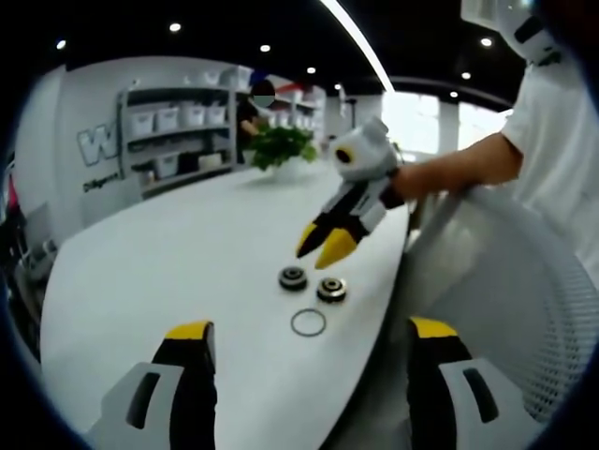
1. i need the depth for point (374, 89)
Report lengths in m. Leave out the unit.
4.021
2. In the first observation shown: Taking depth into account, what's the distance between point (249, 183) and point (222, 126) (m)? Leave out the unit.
1.652
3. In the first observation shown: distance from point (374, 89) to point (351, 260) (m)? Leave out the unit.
5.493
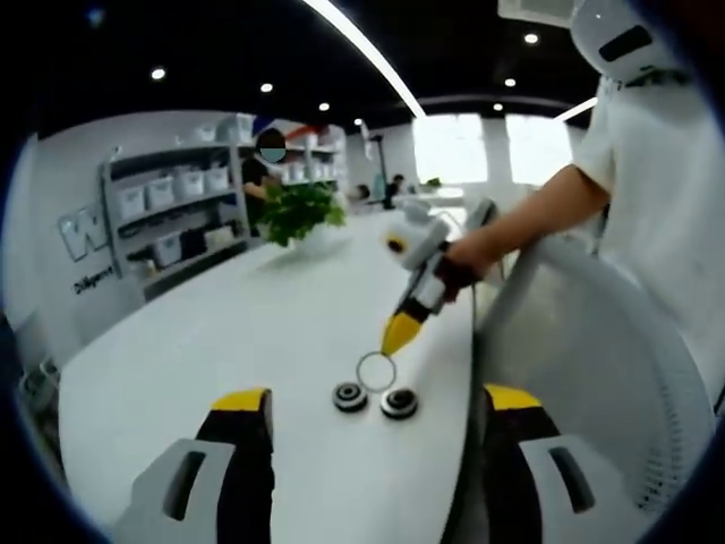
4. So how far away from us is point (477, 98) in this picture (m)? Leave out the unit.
3.196
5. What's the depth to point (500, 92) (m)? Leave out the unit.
2.879
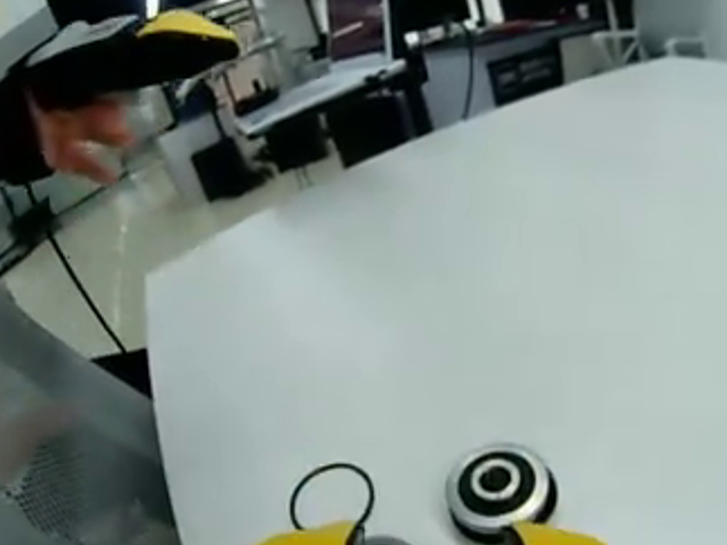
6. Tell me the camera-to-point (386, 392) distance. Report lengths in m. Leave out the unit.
0.260
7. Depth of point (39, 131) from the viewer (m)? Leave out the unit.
0.214
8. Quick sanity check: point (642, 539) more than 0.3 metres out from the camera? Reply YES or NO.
NO
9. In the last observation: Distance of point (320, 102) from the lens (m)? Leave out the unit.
0.683
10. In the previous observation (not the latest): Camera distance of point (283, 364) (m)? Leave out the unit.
0.361
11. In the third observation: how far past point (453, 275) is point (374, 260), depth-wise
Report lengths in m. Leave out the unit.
0.061
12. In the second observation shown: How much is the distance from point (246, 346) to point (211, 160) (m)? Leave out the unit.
2.757
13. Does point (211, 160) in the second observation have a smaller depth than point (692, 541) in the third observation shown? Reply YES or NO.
NO
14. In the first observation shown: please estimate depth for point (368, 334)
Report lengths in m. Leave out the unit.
0.212
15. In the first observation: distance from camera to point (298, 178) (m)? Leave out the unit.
1.042
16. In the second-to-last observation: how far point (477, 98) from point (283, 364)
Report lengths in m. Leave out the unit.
4.952
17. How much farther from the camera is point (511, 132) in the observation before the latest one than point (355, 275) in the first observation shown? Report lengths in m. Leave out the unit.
3.362
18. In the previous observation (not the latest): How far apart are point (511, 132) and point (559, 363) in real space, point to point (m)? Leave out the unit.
5.421
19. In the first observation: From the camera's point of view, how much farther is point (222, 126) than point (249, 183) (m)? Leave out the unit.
1.062
